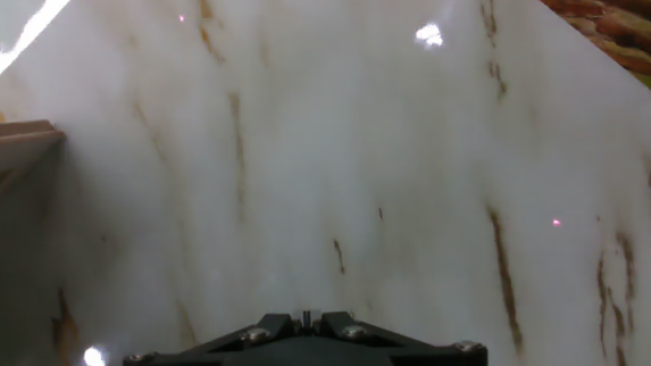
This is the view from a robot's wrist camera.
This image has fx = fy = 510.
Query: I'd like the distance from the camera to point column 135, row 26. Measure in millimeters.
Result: 324 mm
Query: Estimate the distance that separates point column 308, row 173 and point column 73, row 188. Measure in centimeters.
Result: 14.9 cm
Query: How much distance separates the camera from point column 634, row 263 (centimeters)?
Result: 30.8 cm
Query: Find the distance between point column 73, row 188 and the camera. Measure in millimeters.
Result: 322 mm
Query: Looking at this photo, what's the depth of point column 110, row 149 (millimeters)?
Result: 322 mm
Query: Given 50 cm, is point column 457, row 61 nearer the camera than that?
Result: Yes
